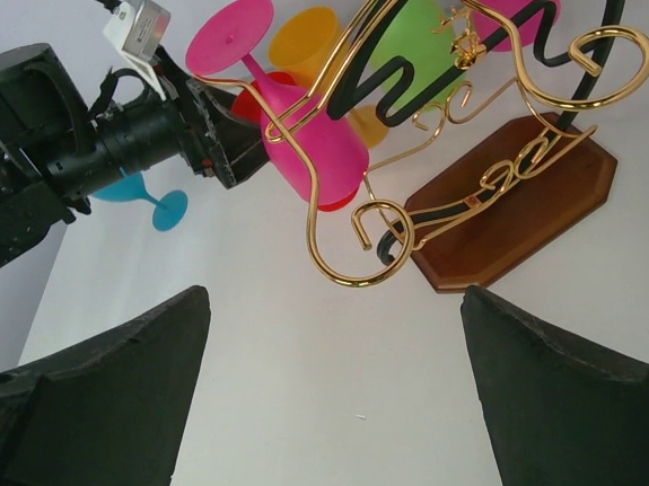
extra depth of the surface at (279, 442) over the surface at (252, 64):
6.5 inches.
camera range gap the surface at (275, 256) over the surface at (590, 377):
20.0 inches.
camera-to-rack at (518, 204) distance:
17.2 inches.
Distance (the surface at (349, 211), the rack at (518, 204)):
7.9 inches.
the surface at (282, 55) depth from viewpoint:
18.9 inches.
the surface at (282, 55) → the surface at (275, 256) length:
9.6 inches.
